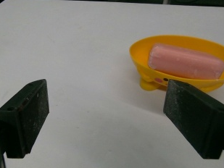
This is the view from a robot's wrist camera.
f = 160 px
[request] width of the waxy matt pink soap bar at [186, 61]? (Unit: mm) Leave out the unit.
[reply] 31
